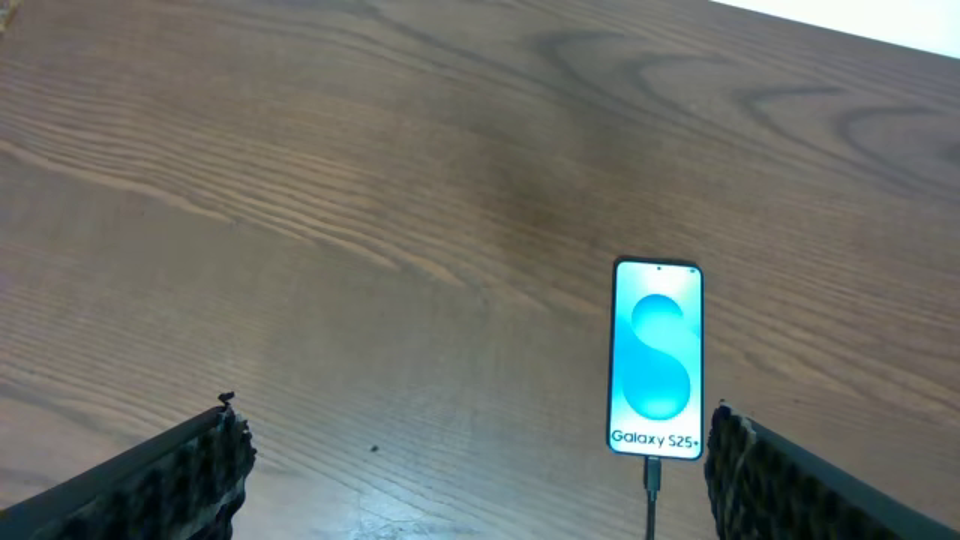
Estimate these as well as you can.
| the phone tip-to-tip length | 15.8 cm |
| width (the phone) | 7.5 cm |
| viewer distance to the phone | 39.2 cm |
